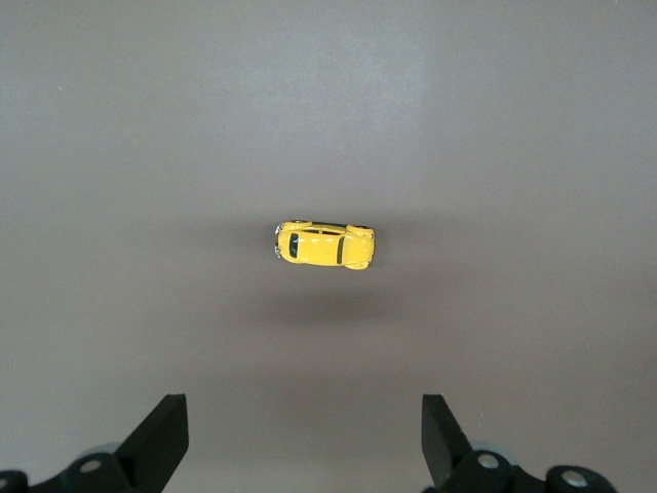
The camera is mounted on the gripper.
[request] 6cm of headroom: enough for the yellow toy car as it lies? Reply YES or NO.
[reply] YES
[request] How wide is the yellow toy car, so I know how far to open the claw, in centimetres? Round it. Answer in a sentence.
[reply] A gripper closing on the yellow toy car needs an opening of about 5cm.
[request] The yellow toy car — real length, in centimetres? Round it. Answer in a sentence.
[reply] The maximum extent of the yellow toy car is roughly 11cm.
